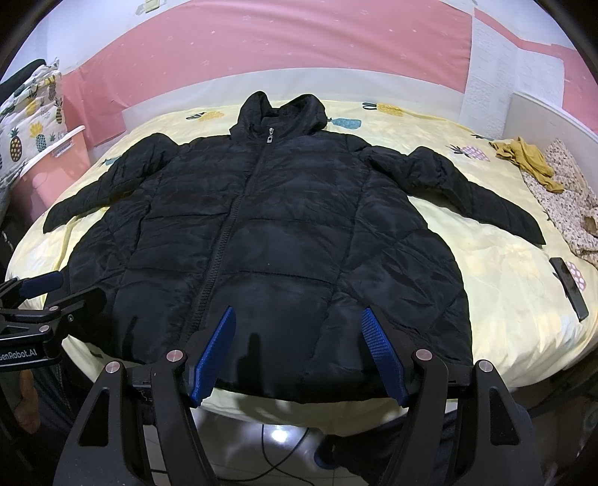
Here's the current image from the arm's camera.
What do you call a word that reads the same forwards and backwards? A palindrome
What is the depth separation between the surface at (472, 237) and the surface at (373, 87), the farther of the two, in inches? The surface at (373, 87) sits 17.9 inches further back.
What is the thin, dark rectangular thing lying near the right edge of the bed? Probably a mobile phone
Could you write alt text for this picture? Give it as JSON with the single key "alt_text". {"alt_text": "A black puffer jacket spread out on a bed with pale yellow patterned bedding, with black and blue robot grippers in the foreground."}
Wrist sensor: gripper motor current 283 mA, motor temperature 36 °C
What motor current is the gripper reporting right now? 283 mA
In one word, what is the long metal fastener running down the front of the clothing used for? Closing
